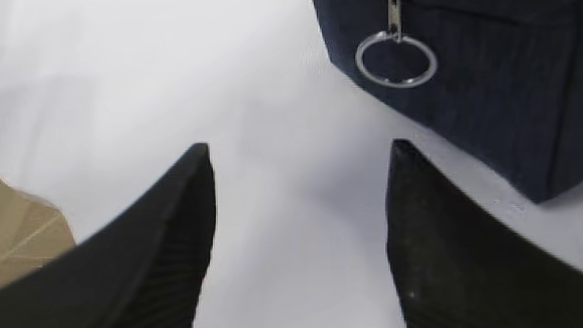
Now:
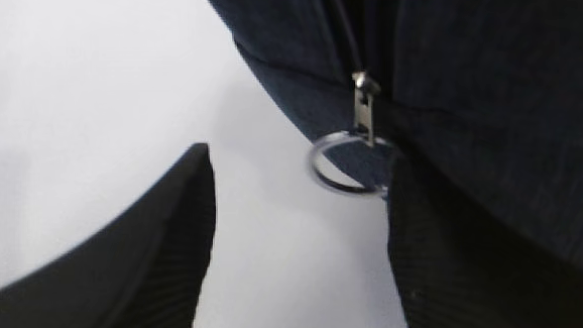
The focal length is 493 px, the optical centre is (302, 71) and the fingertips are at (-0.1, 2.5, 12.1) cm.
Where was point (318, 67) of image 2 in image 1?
out of view
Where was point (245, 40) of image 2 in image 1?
out of view
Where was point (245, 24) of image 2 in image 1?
out of view
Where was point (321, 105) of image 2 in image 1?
[362, 11]
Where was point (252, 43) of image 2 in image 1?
out of view
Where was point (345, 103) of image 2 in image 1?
[380, 7]
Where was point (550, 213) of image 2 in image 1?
[509, 83]
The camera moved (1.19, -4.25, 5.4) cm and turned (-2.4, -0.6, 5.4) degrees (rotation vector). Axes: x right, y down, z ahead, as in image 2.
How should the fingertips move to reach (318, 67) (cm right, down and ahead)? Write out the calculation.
In image 1: out of view, so can't triangulate
Depth by eye ≈ 10.9 cm
Right of the camera = (x - centre x) · depth / focal length = (318 - 302) · 10.9 / 493 = 0.4 cm
Down from the camera = (y - centre y) · depth / focal length = (67 - 71) · 10.9 / 493 = -0.1 cm
From the fingertips = (right, down, depth) - fingertips = (0.4, -0.1, 10.9) - (-0.1, 2.5, 12.1) = (0.5, -2.6, -1.2) cm
Between the fingers? no
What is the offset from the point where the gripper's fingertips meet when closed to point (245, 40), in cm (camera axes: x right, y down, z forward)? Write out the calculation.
In image 1: out of view, so can't triangulate
Depth by eye ≈ 12.1 cm
Right of the camera = (x - centre x) · depth / focal length = (245 - 302) · 12.1 / 493 = -1.4 cm
Down from the camera = (y - centre y) · depth / focal length = (40 - 71) · 12.1 / 493 = -0.8 cm
From the fingertips = (right, down, depth) - fingertips = (-1.4, -0.8, 12.1) - (-0.1, 2.5, 12.1) = (-1.3, -3.3, 0.0) cm
Between the fingers? no
